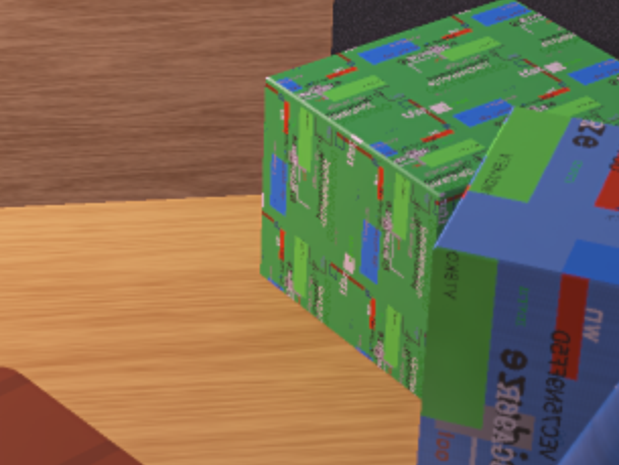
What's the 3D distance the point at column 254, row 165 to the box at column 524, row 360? 165.4 cm
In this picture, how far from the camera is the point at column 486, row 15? 98.6 cm
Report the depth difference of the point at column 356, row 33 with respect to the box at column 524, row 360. 226.9 cm
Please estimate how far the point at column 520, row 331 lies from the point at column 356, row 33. 229.1 cm
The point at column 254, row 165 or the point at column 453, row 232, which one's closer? the point at column 453, row 232
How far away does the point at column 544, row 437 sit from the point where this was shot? 72.4 cm
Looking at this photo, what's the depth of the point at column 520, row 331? 70.7 cm
